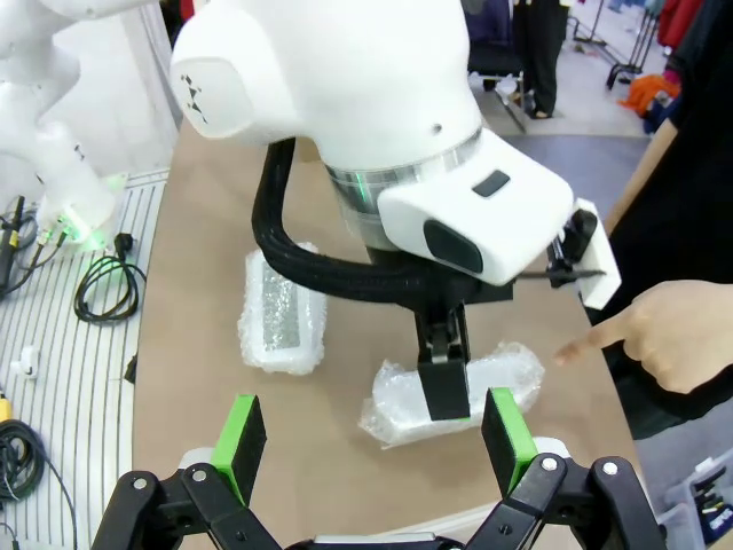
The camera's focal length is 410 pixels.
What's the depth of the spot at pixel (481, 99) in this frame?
about 2416 mm

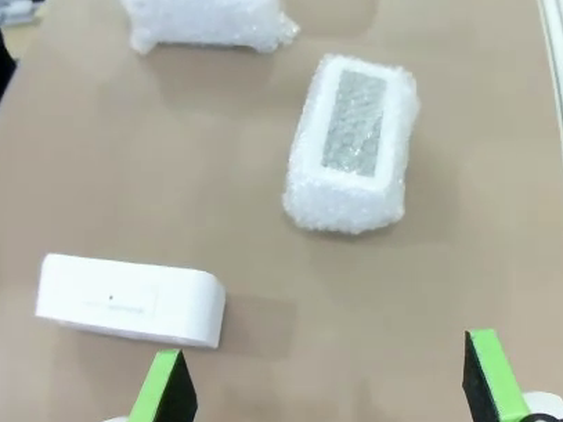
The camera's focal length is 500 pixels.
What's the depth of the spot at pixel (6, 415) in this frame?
about 370 mm

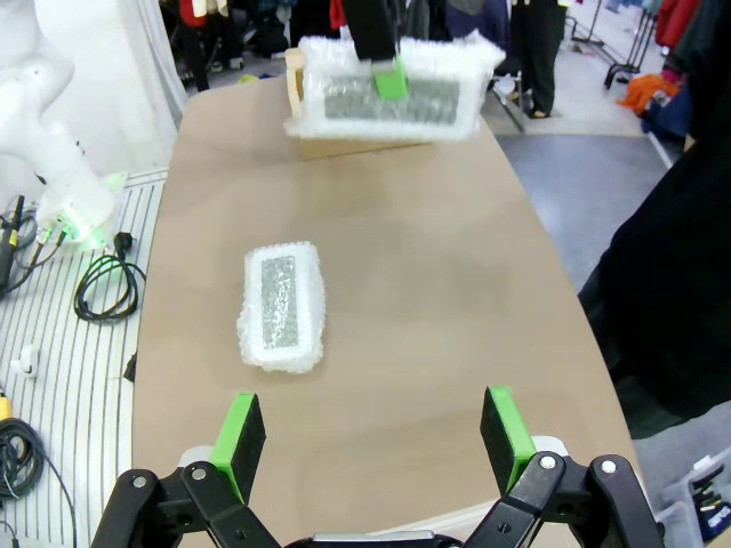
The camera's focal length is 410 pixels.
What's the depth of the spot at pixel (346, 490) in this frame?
about 400 mm

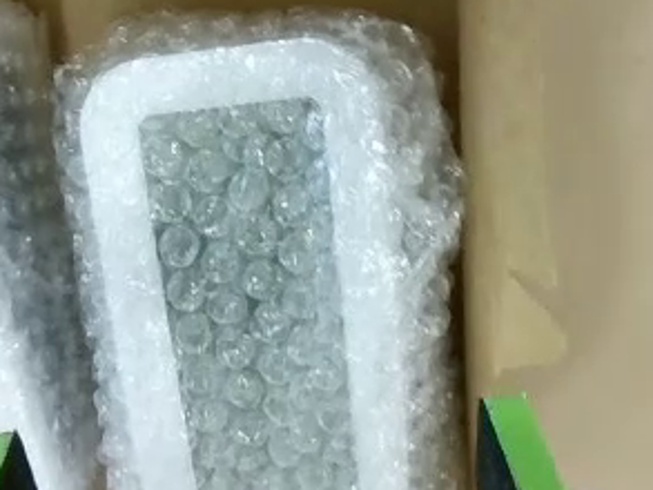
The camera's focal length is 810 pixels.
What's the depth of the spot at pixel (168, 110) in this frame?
about 171 mm

